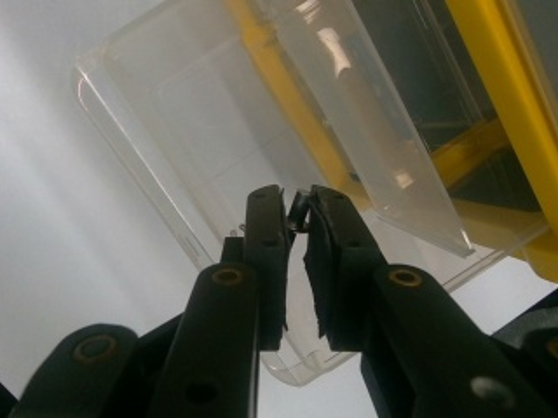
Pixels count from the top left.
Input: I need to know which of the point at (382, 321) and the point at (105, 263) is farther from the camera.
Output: the point at (105, 263)
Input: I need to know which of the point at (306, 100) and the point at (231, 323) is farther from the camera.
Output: the point at (306, 100)
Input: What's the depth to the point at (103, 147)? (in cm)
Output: 28.1 centimetres
